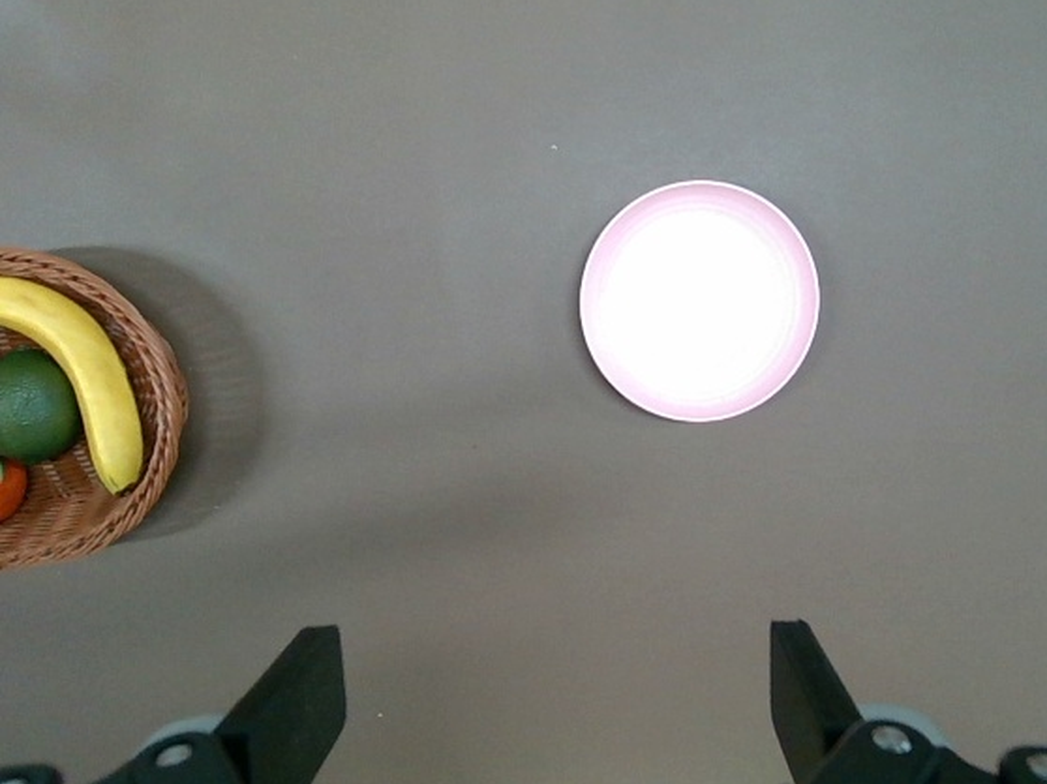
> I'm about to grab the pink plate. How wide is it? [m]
0.201 metres.
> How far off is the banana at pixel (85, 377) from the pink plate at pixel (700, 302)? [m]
0.488 metres.
